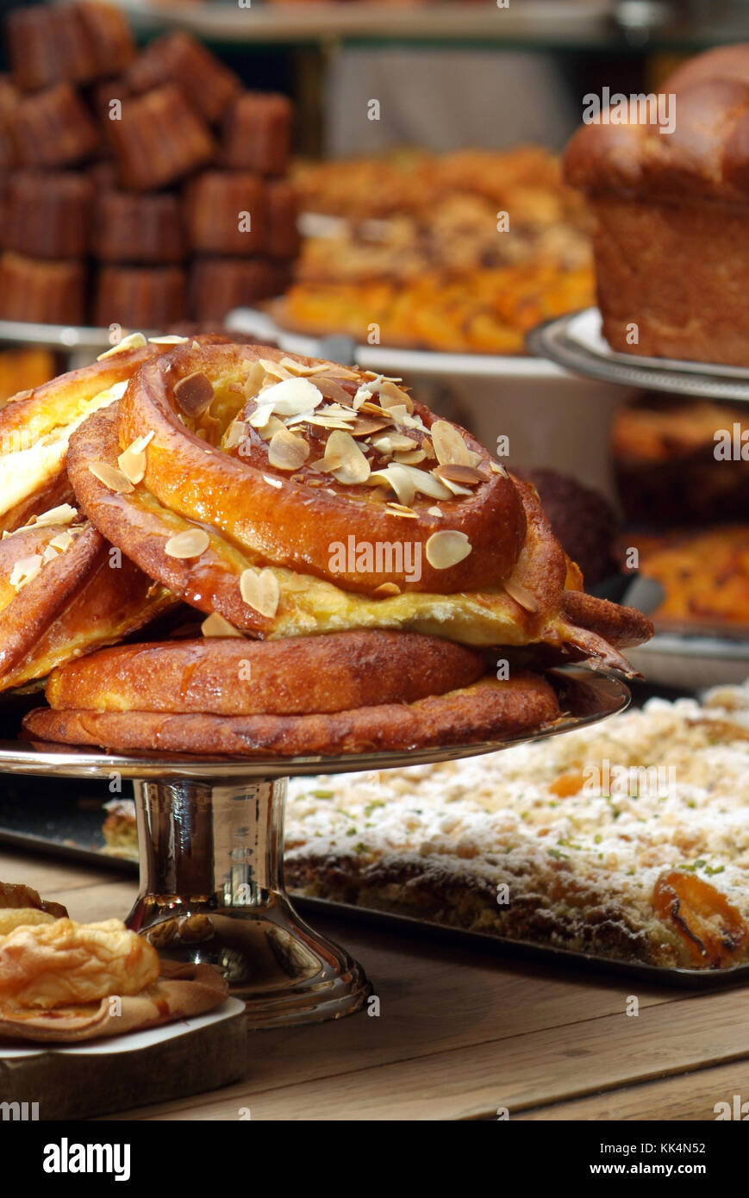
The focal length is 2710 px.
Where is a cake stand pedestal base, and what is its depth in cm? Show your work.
Pixel: (235, 900)
Opposite edges: (153, 783), (319, 1020)
Span in pixels = √((319 - 153)² + (1020 - 783)²) = 289 px
Real span ≈ 7.6 cm
Distance from the camera = focal length × real span / span in pixels = 2710 × 7.6 / 289 = 71.3 cm
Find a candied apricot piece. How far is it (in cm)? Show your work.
Pixel: (702, 918)
Opposite edges: (660, 875), (739, 960)
Span in pixels = √((739 - 660)² + (960 - 875)²) = 116 px
Real span ≈ 3.2 cm
Distance from the camera = focal length × real span / span in pixels = 2710 × 3.2 / 116 = 74.8 cm
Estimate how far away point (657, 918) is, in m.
0.746
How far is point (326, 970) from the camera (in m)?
0.724
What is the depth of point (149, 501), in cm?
65.7
